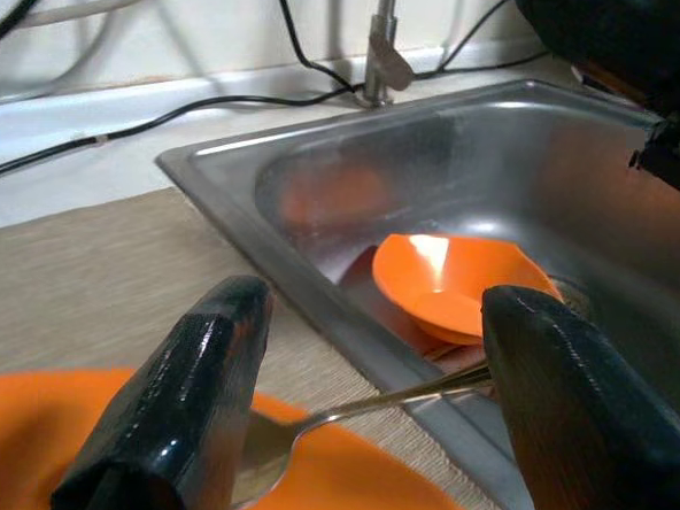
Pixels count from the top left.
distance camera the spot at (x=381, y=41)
45.6 cm

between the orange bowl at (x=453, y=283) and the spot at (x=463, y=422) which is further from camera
The orange bowl at (x=453, y=283)

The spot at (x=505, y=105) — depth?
58.4 cm

